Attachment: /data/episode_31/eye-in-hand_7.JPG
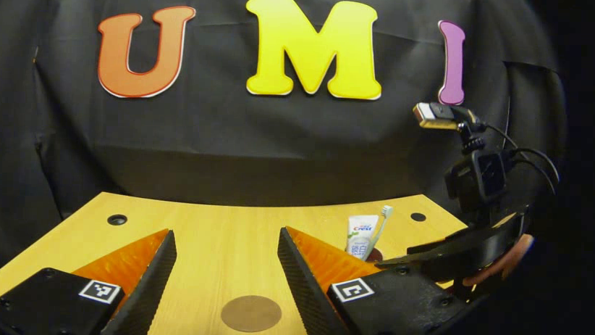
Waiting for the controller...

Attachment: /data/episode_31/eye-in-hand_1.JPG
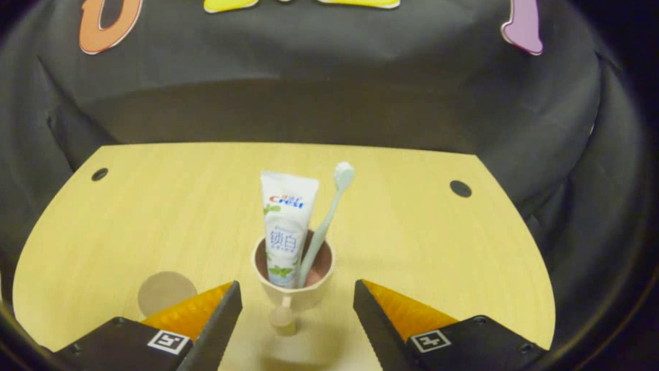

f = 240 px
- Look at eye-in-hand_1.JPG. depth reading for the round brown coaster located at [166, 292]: 21.5 cm
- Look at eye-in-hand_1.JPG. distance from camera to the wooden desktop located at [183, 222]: 31.0 cm
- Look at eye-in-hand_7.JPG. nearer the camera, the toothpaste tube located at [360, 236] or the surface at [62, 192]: the toothpaste tube located at [360, 236]
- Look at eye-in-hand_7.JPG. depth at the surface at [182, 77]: 45.6 cm
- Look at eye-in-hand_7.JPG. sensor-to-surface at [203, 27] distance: 43.0 cm
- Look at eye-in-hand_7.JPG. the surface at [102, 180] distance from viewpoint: 49.4 cm
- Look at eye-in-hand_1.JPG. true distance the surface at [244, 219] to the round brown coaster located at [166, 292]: 16.5 cm
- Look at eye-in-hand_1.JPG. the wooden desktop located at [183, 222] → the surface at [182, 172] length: 15.0 cm
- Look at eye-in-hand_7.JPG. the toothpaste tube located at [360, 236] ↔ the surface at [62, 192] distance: 84.4 cm
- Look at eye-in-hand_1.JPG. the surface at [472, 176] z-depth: 46.7 cm
